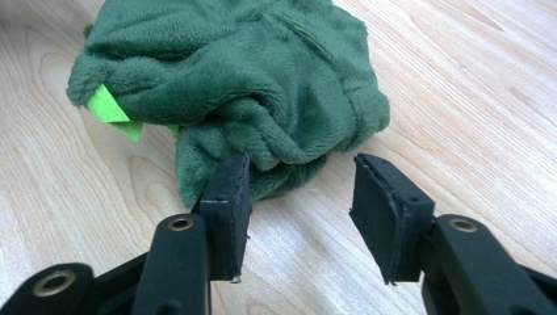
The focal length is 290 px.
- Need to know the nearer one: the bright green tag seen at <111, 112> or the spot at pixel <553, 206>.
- The bright green tag seen at <111, 112>.
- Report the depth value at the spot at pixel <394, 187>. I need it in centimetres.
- Approx. 7.7 cm.
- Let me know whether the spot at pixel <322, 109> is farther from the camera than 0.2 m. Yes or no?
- No.
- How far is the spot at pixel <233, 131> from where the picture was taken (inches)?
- Approx. 4.2 in.
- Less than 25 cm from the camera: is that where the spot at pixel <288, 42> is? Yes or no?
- Yes.
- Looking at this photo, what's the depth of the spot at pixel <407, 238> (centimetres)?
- Approx. 7.2 cm.
